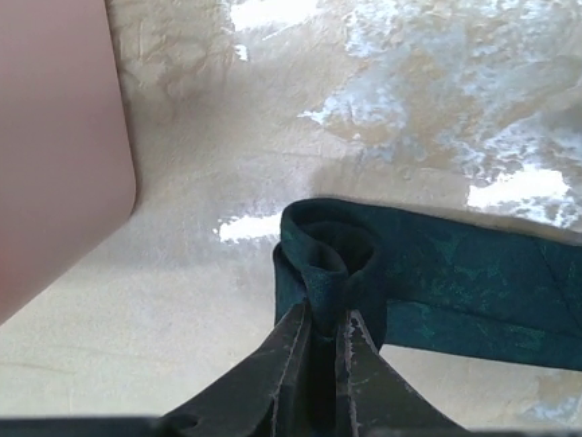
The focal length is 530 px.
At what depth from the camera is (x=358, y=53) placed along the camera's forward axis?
0.17 metres

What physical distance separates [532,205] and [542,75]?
0.04m

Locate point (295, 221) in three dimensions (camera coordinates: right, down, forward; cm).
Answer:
(0.2, 0.1, 17.5)

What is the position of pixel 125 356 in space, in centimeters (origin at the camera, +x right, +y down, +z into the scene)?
(-7.0, 6.0, 23.3)

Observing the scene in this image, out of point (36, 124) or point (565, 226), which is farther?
point (565, 226)

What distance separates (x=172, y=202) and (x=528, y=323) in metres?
0.14

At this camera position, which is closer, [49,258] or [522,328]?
[49,258]

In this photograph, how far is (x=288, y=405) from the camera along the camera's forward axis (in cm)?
8.2

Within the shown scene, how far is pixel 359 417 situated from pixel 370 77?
12.0cm

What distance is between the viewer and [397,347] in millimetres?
198

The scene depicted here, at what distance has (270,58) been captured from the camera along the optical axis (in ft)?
0.57

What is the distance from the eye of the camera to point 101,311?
0.748 ft

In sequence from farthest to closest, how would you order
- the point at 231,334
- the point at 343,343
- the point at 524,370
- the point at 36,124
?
the point at 231,334 → the point at 524,370 → the point at 36,124 → the point at 343,343

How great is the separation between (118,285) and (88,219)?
61 millimetres

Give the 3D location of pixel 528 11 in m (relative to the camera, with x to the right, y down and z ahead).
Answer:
(0.070, -0.061, 0.149)

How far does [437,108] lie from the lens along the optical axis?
16.5 cm

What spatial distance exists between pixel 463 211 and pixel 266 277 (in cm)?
7.7

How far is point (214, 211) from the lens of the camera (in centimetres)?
19.8

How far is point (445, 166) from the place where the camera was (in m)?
0.17

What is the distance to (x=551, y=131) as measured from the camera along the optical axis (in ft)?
0.52

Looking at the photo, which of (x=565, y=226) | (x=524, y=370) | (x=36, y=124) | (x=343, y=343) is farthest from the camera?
(x=524, y=370)

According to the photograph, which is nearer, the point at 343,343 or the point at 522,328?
the point at 343,343

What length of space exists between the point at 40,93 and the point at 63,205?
0.03m
